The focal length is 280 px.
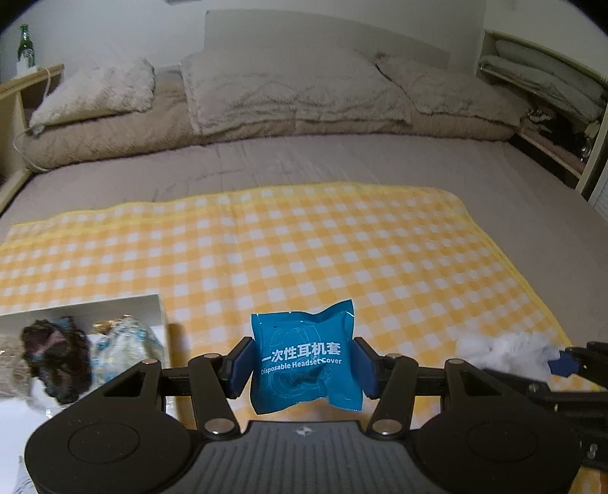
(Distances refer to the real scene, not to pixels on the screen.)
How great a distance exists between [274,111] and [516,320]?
72.7cm

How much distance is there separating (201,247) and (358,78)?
77.2cm

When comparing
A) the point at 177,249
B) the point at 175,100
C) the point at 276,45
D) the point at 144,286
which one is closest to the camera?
the point at 144,286

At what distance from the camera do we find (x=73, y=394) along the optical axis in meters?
0.195

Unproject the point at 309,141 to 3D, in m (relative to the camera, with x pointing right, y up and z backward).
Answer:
(0.016, 0.360, -0.690)

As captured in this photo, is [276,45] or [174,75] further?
[276,45]

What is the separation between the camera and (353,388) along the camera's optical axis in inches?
5.29

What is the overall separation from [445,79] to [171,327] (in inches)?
50.56

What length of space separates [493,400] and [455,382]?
0.016 m

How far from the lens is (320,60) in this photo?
73.6 centimetres

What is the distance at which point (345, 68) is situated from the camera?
745 millimetres

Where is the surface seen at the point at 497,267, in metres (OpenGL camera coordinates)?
(0.345, 0.019, -0.417)

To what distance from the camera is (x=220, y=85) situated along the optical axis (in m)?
0.611

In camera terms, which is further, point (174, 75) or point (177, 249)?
point (174, 75)

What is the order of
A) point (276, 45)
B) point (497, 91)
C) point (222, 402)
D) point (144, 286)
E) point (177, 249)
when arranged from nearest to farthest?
point (222, 402), point (144, 286), point (177, 249), point (276, 45), point (497, 91)

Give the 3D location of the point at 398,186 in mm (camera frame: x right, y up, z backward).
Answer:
(203, 197, -560)

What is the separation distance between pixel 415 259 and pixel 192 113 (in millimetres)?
634

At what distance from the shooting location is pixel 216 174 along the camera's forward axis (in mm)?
530

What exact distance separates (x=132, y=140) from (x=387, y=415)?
76.1 cm

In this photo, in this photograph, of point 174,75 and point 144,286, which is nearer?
point 144,286

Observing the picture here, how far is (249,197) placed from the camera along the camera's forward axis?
0.471 m

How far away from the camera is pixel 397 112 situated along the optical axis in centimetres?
77.5

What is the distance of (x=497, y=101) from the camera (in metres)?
0.883
